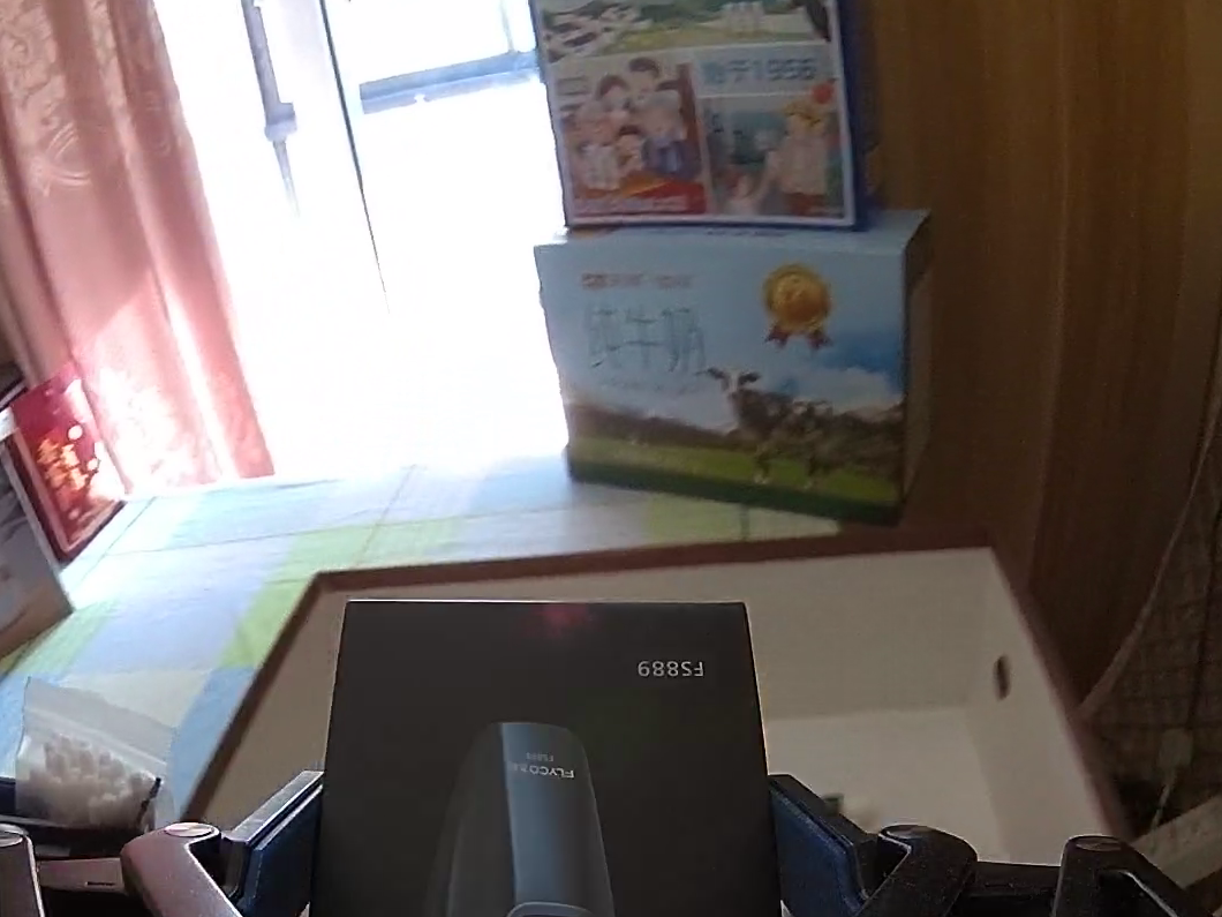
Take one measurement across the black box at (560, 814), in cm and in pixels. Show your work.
Actual size ≈ 6.6 cm
Edge pixels: (322, 814), (769, 814)
Apparent size = 769 − 322 = 447 px
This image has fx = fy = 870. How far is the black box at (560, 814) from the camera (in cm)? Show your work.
Depth = focal length × actual size ÷ apparent size = 870 × 6.6 ÷ 447 = 12.8 cm
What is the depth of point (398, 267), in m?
1.655
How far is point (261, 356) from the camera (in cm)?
154.7
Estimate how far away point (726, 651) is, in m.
0.138
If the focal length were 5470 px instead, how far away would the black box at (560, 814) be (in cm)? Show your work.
Depth = focal length × actual size ÷ apparent size = 5470 × 6.6 ÷ 447 = 80.8 cm
